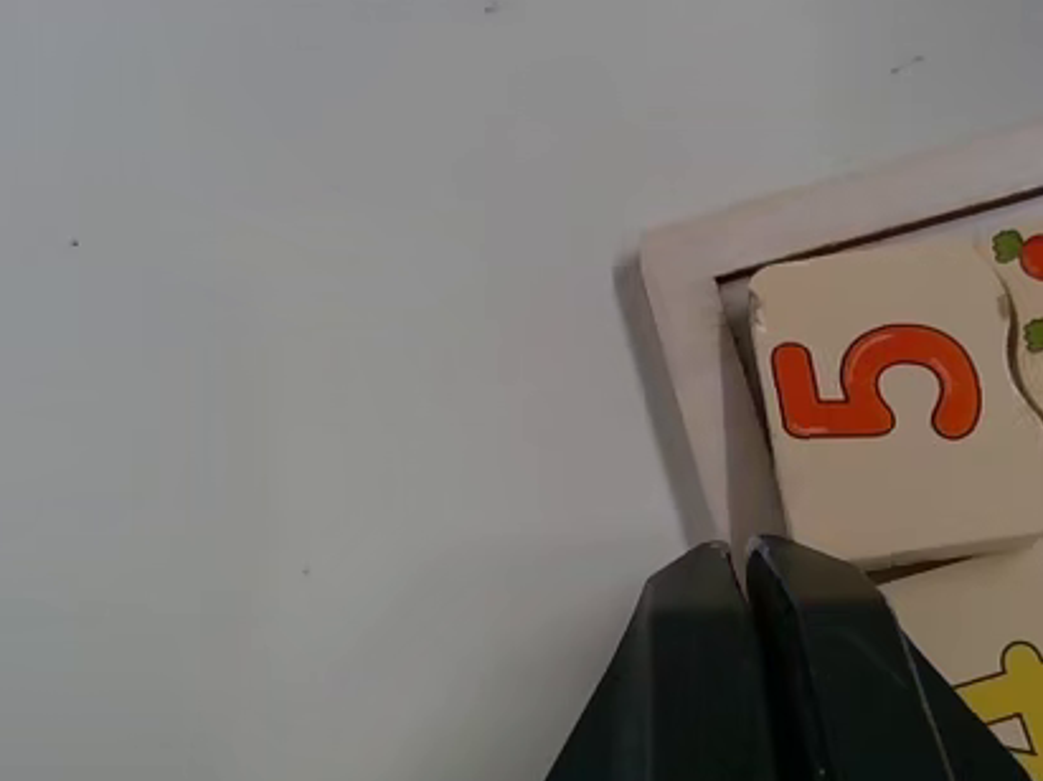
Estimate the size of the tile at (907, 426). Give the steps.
True span ≈ 3.6 cm
Edges: (875, 249), (932, 559)
Span in the image = √((932 - 875)² + (559 - 249)²) = 315 px
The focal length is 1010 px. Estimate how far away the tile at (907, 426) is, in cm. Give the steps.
Depth = focal length × true span / span in the image = 1010 × 3.6 / 315 = 11.5 cm
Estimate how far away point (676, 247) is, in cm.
11.9
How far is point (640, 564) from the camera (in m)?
0.110
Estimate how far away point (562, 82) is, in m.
0.126
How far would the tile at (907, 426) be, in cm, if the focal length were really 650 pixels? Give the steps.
Depth = focal length × true span / span in the image = 650 × 3.6 / 315 = 7.4 cm
